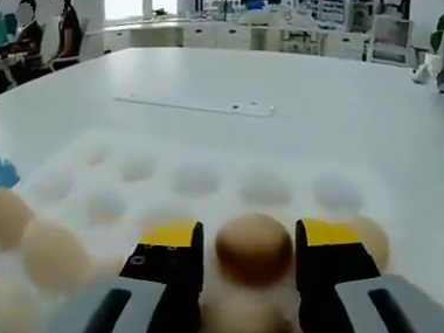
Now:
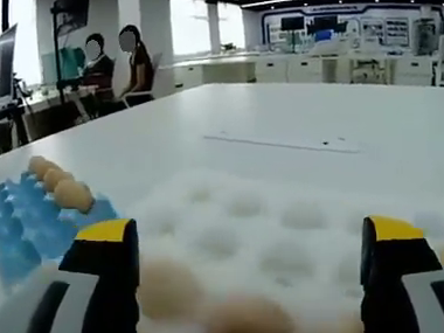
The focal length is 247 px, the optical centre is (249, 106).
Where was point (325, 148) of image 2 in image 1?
[235, 112]
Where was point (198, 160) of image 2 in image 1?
[107, 123]
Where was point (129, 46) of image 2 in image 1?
[58, 10]
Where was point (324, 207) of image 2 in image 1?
[222, 170]
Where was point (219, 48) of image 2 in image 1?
[150, 13]
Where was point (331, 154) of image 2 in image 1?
[241, 118]
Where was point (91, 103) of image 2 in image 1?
[19, 71]
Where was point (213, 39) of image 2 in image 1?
[145, 4]
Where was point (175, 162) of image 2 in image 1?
[85, 126]
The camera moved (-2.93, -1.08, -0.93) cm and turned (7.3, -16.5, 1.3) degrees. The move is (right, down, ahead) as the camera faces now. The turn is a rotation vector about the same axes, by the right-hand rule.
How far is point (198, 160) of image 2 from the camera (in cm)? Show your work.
Same point in image 1: (107, 123)
Lens distortion: too large to triangulate
Depth ≈ 36.9 cm
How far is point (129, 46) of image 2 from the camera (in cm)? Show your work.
Same point in image 1: (58, 10)
Lens distortion: too large to triangulate
Depth ≈ 210.5 cm
